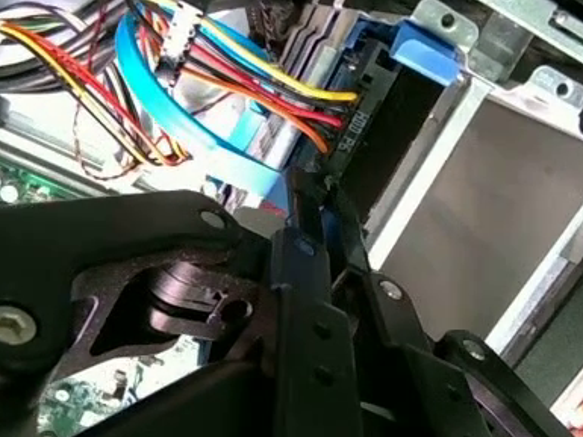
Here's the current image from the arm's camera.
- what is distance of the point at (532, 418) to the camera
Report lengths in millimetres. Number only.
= 106
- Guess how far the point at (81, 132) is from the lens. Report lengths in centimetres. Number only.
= 30.2
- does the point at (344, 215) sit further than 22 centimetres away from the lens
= no
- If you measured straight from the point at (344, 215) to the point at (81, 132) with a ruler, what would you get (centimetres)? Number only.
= 20.1
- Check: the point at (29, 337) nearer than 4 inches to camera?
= yes
